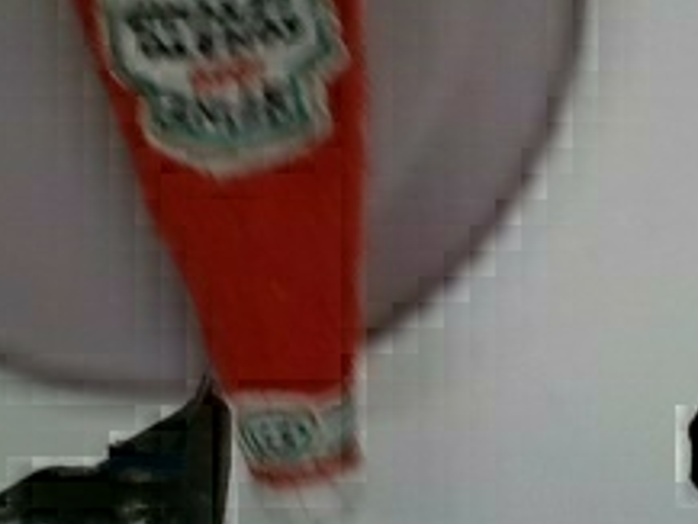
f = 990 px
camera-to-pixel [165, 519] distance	4.3 inches
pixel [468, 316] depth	11.7 inches
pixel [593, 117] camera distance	12.1 inches
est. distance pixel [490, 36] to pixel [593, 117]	1.6 inches
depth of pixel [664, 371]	11.7 inches
